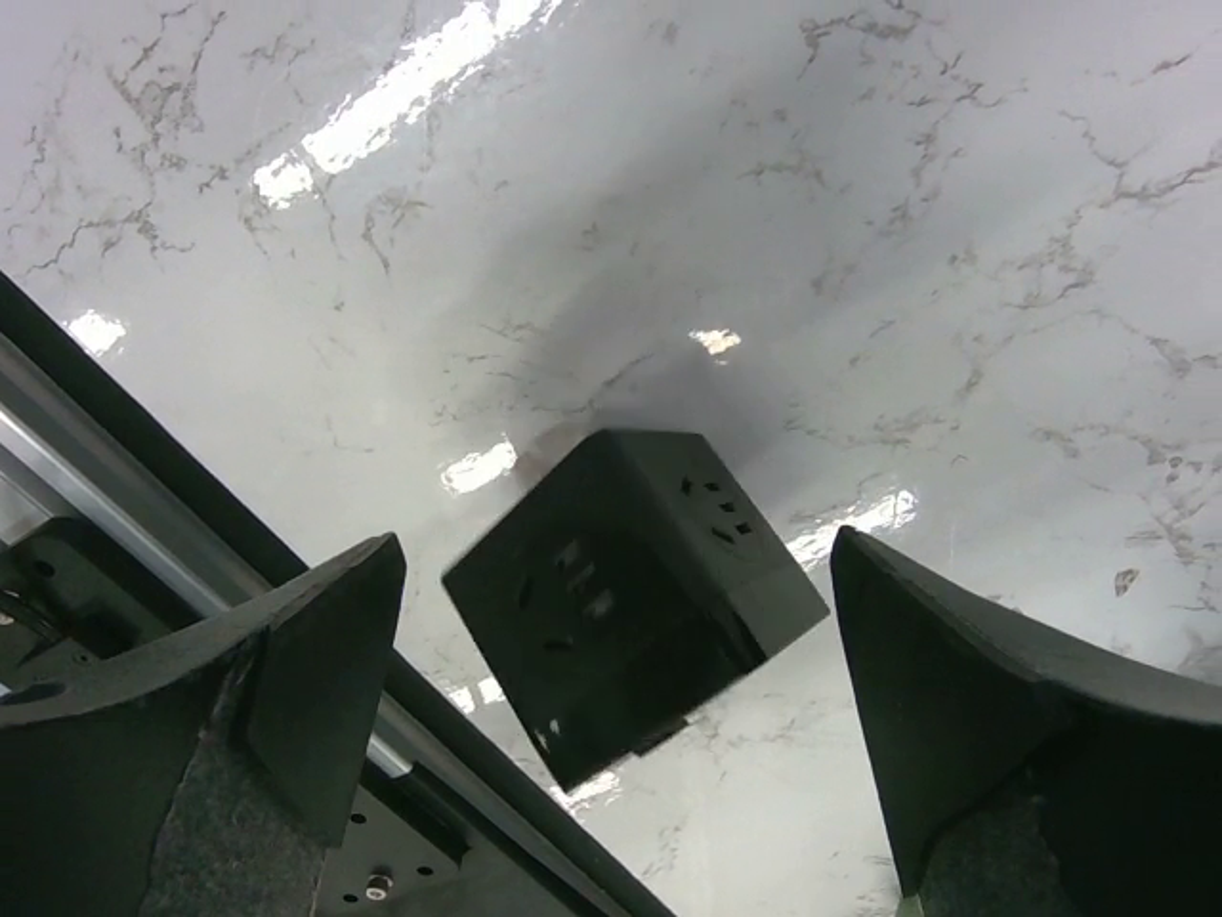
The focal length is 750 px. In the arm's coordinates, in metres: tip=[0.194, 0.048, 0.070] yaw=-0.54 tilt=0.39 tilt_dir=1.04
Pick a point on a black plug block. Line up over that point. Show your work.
Black plug block: pixel (634, 587)
Going straight down, the gripper lands at: (614, 528)
Gap right in the picture: about 0.005 m
Gap up in the picture: about -0.010 m
Picture right, in the arm's axes = (cos(yaw), sin(yaw)) = (cos(-0.54), sin(-0.54)) = (0.858, -0.514)
Picture up, in the arm's axes = (-sin(yaw), cos(yaw)) = (0.514, 0.858)
Move = gap right * picture right + gap up * picture up = 0.005 * (0.858, -0.514) + (-0.010) * (0.514, 0.858) = (-0.001, -0.011) m
Target = tip + move = (0.194, 0.048) + (-0.001, -0.011) = (0.193, 0.037) m
Length of the move = sqrt((-0.001)^2 + (-0.011)^2) = 0.011 m
Lined up already (within 0.02 m)? 0.011 < 0.02, so yes
